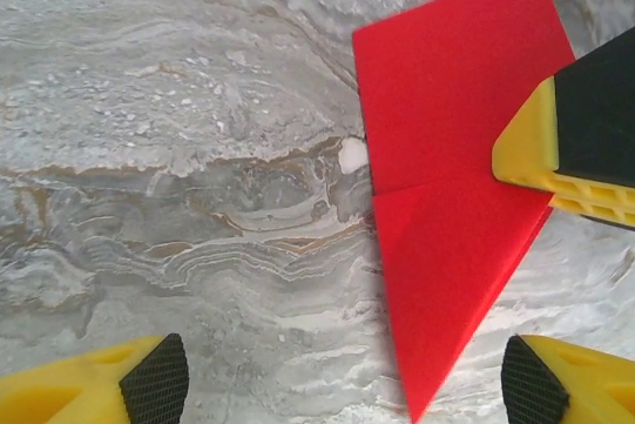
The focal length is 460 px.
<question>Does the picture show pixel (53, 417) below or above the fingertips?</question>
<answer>below</answer>
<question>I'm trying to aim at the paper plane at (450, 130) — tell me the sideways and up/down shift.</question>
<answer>46 mm right; 7 mm up</answer>
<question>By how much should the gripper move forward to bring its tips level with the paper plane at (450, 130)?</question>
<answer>around 125 mm</answer>
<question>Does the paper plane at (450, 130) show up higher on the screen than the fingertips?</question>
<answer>yes</answer>
